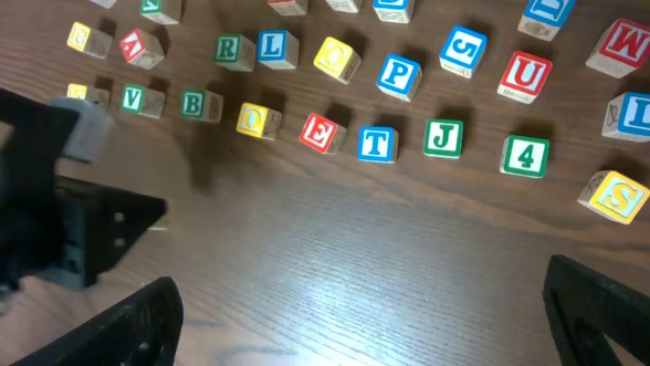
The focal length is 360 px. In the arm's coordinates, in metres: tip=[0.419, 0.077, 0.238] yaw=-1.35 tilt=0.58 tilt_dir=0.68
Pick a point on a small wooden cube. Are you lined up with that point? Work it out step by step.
Small wooden cube: pixel (615, 196)
Going straight down, the gripper lands at: (425, 225)
Error right in the image ≈ 0.139 m
Error up in the image ≈ 0.027 m
Image right, in the arm's axes = (cos(yaw), sin(yaw)) = (cos(-1.35), sin(-1.35)) = (0.219, -0.976)
Image up, in the arm's axes = (-sin(yaw), cos(yaw)) = (0.976, 0.219)
Move = error right × image right + error up × image up = 0.139 × (0.219, -0.976) + 0.027 × (0.976, 0.219) = (0.057, -0.130) m
Goal = tip + move = (0.419, 0.077) + (0.057, -0.130) = (0.476, -0.053) m
Length of the move = √(0.057² + (-0.130)²) = 0.142 m
Lined up (within 0.02 m)? 0.142 ≥ 0.02, so no
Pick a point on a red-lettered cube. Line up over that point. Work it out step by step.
Red-lettered cube: pixel (323, 134)
Going straight down, the gripper lands at: (425, 225)
Error right in the image ≈ -0.089 m
Error up in the image ≈ 0.083 m
Image right, in the arm's axes = (cos(yaw), sin(yaw)) = (cos(-1.35), sin(-1.35)) = (0.219, -0.976)
Image up, in the arm's axes = (-sin(yaw), cos(yaw)) = (0.976, 0.219)
Move = error right × image right + error up × image up = -0.089 × (0.219, -0.976) + 0.083 × (0.976, 0.219) = (0.062, 0.105) m
Goal = tip + move = (0.419, 0.077) + (0.062, 0.105) = (0.481, 0.182) m
Length of the move = √(0.062² + 0.105²) = 0.122 m
Lined up before the move (within 0.02 m)? 0.122 ≥ 0.02, so no
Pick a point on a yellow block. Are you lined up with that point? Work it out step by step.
Yellow block: pixel (335, 52)
Going straight down, the gripper lands at: (425, 225)
Error right in the image ≈ -0.077 m
Error up in the image ≈ 0.157 m
Image right, in the arm's axes = (cos(yaw), sin(yaw)) = (cos(-1.35), sin(-1.35)) = (0.219, -0.976)
Image up, in the arm's axes = (-sin(yaw), cos(yaw)) = (0.976, 0.219)
Move = error right × image right + error up × image up = -0.077 × (0.219, -0.976) + 0.157 × (0.976, 0.219) = (0.136, 0.110) m
Goal = tip + move = (0.419, 0.077) + (0.136, 0.110) = (0.555, 0.187) m
Length of the move = √(0.136² + 0.110²) = 0.175 m
Lined up (within 0.02 m)? 0.175 ≥ 0.02, so no
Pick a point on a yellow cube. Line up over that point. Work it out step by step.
Yellow cube: pixel (259, 118)
Going straight down, the gripper lands at: (425, 225)
Error right in the image ≈ -0.156 m
Error up in the image ≈ 0.100 m
Image right, in the arm's axes = (cos(yaw), sin(yaw)) = (cos(-1.35), sin(-1.35)) = (0.219, -0.976)
Image up, in the arm's axes = (-sin(yaw), cos(yaw)) = (0.976, 0.219)
Move = error right × image right + error up × image up = -0.156 × (0.219, -0.976) + 0.100 × (0.976, 0.219) = (0.063, 0.174) m
Goal = tip + move = (0.419, 0.077) + (0.063, 0.174) = (0.482, 0.251) m
Length of the move = √(0.063² + 0.174²) = 0.185 m
Lined up before the move (within 0.02 m)? 0.185 ≥ 0.02, so no
